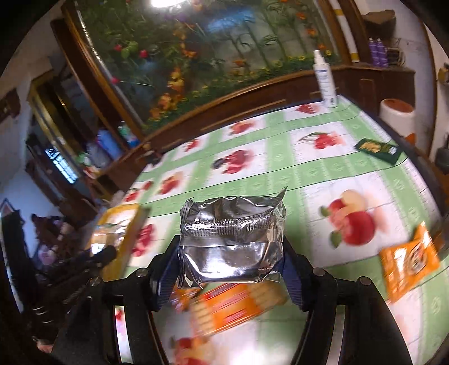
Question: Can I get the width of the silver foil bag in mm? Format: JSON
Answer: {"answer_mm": 64}

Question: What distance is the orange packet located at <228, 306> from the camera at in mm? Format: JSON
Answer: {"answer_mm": 167}

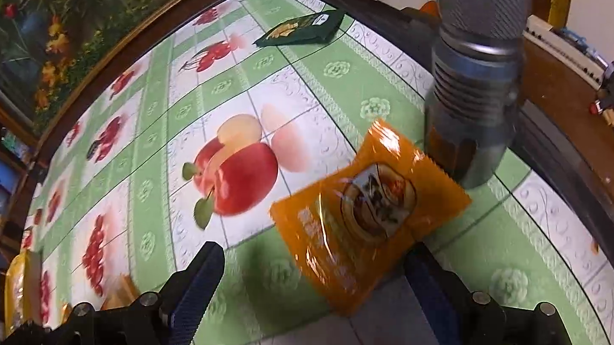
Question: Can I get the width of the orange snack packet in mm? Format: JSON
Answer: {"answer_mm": 49}

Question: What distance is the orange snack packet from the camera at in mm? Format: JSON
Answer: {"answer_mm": 116}

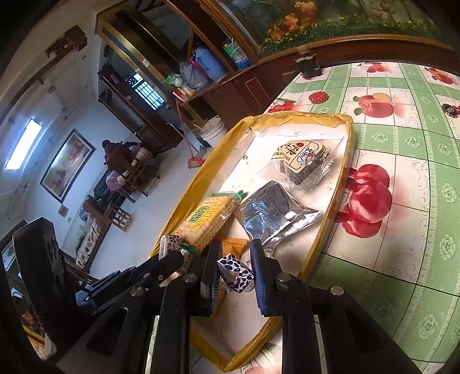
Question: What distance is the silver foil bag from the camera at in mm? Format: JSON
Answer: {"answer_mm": 170}

